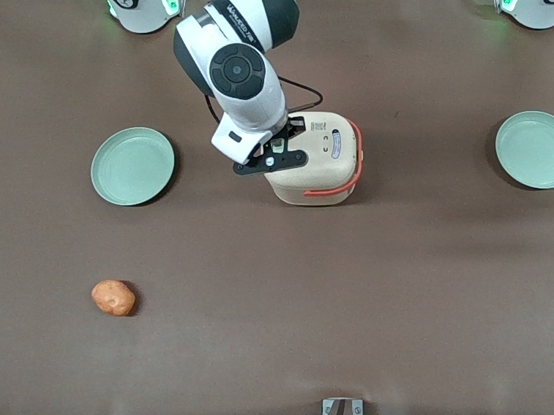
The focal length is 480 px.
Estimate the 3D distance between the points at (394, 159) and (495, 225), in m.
0.276
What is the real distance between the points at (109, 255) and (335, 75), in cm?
68.8
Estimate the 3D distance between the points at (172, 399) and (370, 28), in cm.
99.3
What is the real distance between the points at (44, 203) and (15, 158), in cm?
14.9
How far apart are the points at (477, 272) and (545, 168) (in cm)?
30.1
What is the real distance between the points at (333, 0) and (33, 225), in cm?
93.3
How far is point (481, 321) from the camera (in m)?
1.014
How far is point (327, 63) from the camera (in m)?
1.245
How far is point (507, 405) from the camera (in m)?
0.959
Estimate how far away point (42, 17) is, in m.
1.321
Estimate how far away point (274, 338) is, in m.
1.017
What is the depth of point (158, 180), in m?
1.141
